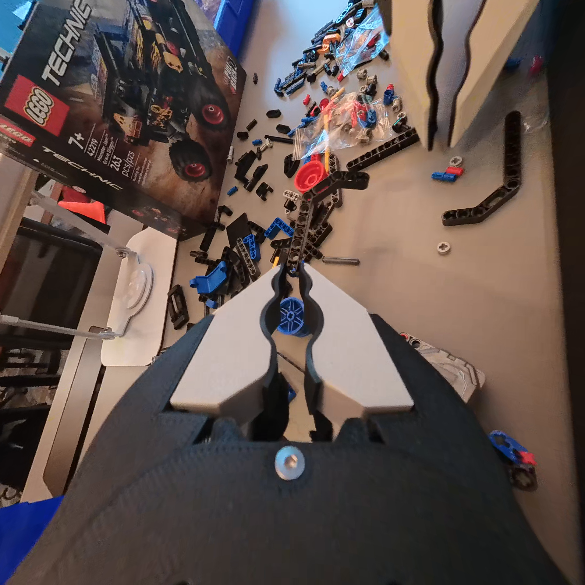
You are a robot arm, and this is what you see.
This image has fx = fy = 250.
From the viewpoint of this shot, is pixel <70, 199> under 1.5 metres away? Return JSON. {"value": false}
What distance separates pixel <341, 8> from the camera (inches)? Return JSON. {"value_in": 11.4}
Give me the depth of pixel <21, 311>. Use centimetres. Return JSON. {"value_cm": 101.4}
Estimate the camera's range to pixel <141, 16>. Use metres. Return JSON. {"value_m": 0.248}
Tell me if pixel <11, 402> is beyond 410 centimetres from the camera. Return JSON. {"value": false}
